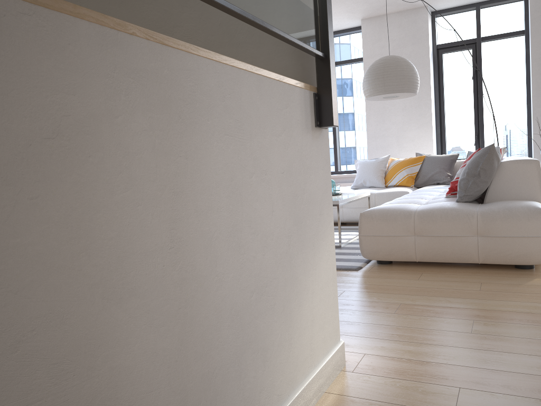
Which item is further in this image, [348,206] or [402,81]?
[348,206]

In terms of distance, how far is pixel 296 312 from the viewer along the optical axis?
4.77 feet

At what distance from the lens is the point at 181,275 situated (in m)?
0.95

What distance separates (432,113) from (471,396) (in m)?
6.13

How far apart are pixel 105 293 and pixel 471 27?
7.61 metres

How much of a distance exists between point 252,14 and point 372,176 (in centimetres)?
524

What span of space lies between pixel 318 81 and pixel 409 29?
608cm

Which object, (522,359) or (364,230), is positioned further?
(364,230)

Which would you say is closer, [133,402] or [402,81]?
[133,402]

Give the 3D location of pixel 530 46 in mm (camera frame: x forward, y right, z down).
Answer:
(6480, 3591, -2167)

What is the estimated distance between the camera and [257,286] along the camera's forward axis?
4.05 feet

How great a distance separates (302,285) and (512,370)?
86 centimetres

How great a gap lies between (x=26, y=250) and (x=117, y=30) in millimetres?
406

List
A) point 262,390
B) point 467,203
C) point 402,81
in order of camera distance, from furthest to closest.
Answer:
point 402,81 → point 467,203 → point 262,390

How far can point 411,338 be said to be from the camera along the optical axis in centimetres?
205

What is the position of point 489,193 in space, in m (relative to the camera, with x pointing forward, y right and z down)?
(3.56, 1.66, -0.07)

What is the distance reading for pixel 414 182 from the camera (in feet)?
19.6

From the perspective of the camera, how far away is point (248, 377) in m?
1.18

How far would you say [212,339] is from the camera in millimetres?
1043

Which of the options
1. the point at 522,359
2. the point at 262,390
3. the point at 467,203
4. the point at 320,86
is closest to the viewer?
the point at 262,390

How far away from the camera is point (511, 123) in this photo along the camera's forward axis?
6927mm

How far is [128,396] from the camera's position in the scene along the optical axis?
814 mm

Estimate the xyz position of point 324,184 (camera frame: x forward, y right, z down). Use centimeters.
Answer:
(170, 20, -7)
